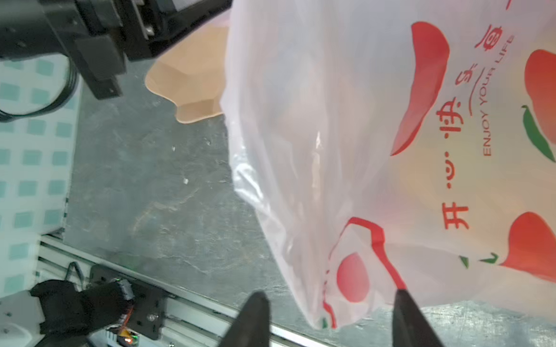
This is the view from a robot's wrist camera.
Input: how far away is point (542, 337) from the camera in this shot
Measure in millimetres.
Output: Measured from the camera, point (542, 337) is 275 millimetres away.
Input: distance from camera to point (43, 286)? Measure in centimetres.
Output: Relative to the camera, point (43, 286) sits at a depth of 50.5 centimetres.
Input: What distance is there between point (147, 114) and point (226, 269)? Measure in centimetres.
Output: distance from point (147, 114) to point (226, 269) is roughly 30.0 centimetres
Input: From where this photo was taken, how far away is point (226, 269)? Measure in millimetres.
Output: Looking through the camera, point (226, 269) is about 499 millimetres away.
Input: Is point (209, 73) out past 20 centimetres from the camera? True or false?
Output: true
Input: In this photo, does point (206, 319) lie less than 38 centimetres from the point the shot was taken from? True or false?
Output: false
